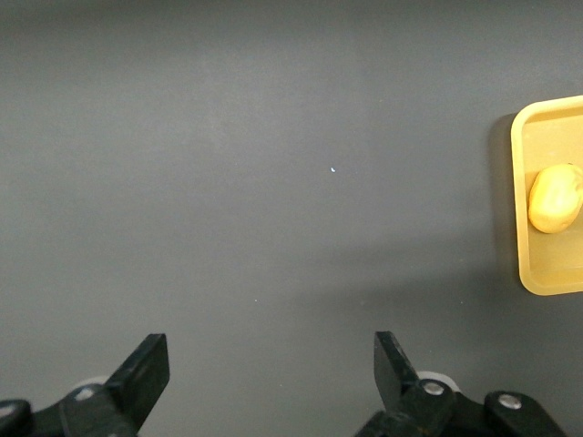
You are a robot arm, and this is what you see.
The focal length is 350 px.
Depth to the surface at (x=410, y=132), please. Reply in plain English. 488 mm or so.
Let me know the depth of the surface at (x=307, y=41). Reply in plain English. Depth: 476 mm.
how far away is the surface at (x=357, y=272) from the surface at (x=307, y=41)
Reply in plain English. Roughly 331 mm in a straight line.
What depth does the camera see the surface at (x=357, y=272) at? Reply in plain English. The depth is 520 mm.
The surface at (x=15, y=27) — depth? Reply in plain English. The camera is 488 mm from the surface at (x=15, y=27).
